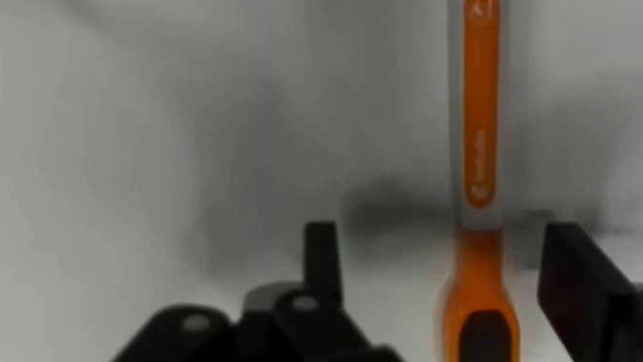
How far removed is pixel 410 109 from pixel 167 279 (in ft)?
0.252

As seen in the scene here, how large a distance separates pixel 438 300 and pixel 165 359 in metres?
0.098

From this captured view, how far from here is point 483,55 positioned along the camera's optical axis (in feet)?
0.503

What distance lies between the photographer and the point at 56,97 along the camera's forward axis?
0.540 feet

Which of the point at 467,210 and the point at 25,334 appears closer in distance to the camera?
the point at 467,210

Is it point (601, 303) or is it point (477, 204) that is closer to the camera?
point (601, 303)

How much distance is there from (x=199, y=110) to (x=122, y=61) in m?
0.021

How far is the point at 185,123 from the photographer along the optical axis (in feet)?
0.549

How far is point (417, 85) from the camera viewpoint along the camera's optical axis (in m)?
0.164

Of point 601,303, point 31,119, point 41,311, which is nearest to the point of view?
point 601,303

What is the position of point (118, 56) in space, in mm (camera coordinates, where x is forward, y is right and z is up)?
(161, -46, 28)

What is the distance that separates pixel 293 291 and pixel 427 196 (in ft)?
0.193

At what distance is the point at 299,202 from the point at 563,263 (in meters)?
0.063

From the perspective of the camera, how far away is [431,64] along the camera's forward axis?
0.533 feet

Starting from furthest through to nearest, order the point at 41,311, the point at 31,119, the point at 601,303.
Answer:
the point at 41,311 → the point at 31,119 → the point at 601,303

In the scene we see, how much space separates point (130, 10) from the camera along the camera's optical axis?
0.156m

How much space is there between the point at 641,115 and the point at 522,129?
28 millimetres

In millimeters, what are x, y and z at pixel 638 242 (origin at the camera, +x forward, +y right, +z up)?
(182, 81, -16)

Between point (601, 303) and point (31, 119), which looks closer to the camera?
point (601, 303)

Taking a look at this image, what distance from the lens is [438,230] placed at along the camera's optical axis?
0.180 m

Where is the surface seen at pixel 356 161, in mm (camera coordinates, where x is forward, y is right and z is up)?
(172, 8, 5)

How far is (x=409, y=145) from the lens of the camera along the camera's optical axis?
0.559ft

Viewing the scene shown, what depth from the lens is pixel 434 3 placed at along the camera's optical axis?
0.157 meters
